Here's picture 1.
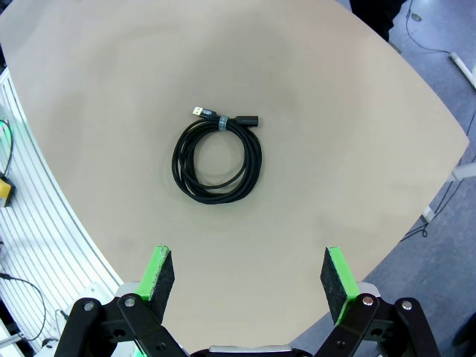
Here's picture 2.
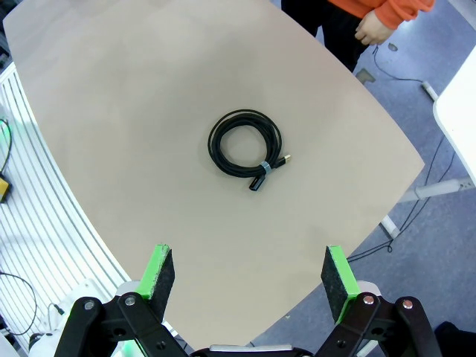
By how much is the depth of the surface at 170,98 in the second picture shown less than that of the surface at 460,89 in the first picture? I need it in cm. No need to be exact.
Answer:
72
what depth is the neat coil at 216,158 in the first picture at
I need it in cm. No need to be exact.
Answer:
39
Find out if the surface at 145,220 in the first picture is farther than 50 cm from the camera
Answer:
nope
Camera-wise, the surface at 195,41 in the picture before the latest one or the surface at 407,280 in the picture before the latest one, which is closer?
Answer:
surface at 195,41 in the picture before the latest one
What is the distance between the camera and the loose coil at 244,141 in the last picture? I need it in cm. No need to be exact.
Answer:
48
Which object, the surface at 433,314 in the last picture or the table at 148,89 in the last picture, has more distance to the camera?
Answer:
surface at 433,314 in the last picture
